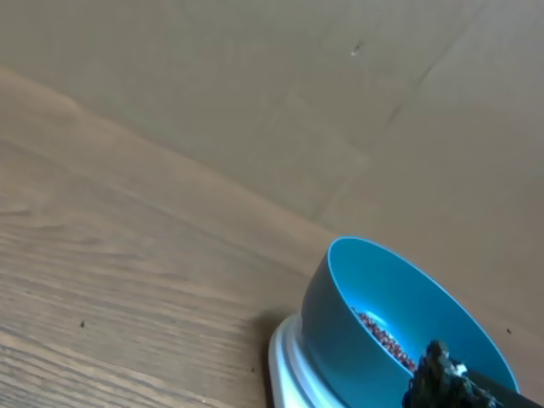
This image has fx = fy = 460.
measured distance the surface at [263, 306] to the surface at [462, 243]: 453 mm
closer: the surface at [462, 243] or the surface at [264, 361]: The surface at [264, 361]
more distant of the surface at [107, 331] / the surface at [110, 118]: The surface at [110, 118]
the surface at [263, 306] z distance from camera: 440 mm
